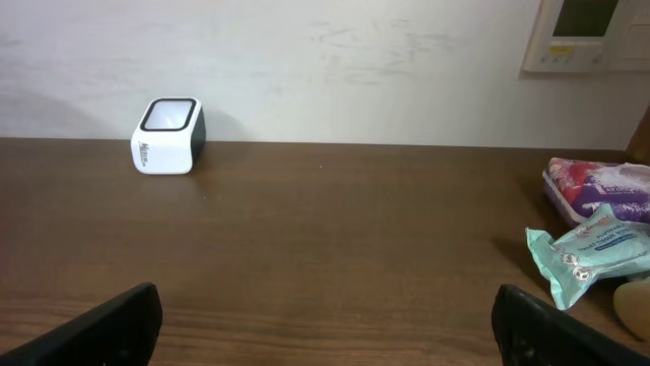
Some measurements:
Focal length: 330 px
The packet at (601, 250) sits on which side of the fingers, left or right?
[1] left
[2] right
Answer: 2
If the gripper moves 9 centimeters in the direction it points, is it still short of the packet at (601, 250), or not?
[1] No
[2] Yes
Answer: 2
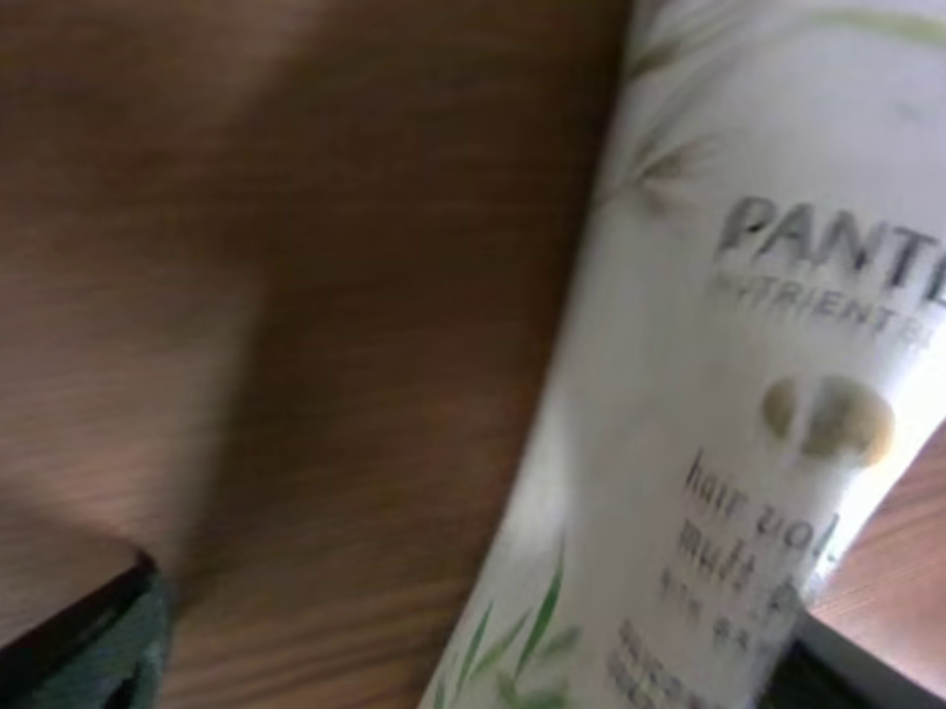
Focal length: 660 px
The white Pantene conditioner tube at (829, 231) sits on which side of the fingers, left or right?
[1] left
[2] right
Answer: 2
